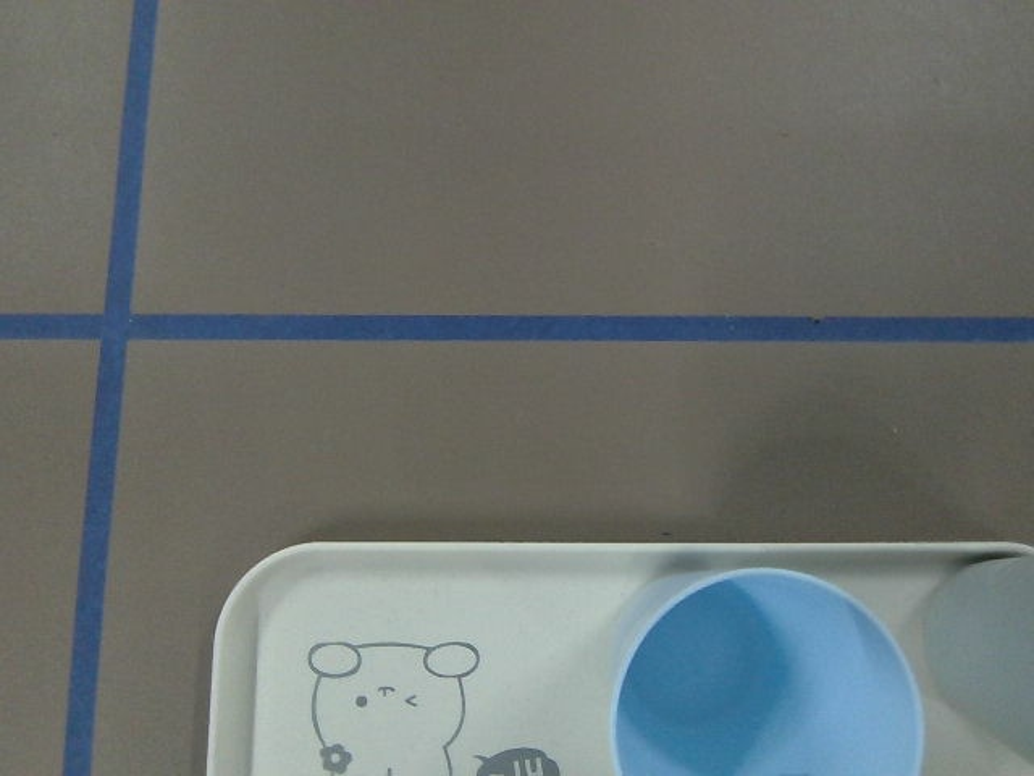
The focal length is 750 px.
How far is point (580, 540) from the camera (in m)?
0.273
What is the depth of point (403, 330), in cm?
28.5
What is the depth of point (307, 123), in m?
0.296
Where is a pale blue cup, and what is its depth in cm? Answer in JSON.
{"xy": [755, 671], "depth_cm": 26.1}
